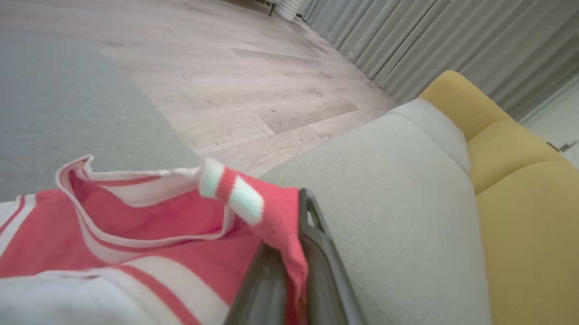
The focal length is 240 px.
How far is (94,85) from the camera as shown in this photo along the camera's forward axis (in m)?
0.326

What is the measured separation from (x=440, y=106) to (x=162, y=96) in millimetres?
2295

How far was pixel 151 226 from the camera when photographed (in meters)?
0.130

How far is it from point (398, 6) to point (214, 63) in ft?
8.807

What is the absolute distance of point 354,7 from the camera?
3161 millimetres

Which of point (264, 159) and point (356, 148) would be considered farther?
point (264, 159)

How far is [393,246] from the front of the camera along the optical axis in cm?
42.6

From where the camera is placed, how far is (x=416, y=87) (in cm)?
302.6

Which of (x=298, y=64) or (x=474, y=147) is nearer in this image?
(x=474, y=147)

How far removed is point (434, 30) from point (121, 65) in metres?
3.178

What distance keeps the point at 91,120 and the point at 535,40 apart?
3.615 meters

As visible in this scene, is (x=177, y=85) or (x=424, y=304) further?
(x=177, y=85)

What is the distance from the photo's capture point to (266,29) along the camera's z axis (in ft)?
7.449

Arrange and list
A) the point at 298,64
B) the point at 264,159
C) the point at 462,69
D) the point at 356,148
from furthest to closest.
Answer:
1. the point at 462,69
2. the point at 298,64
3. the point at 264,159
4. the point at 356,148

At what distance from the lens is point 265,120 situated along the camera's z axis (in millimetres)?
1200

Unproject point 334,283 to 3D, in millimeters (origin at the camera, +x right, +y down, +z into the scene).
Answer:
(11, 31, 59)

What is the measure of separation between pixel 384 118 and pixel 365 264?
854 mm

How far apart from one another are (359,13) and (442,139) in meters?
2.564

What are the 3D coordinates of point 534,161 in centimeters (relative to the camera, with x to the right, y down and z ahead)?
(108.9, -0.7, 100.4)

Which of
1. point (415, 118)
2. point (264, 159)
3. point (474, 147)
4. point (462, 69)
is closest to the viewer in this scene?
point (264, 159)

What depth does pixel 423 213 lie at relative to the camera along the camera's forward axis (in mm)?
563

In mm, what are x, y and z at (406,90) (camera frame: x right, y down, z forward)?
(1509, -927, 3094)

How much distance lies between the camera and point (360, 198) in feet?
1.565
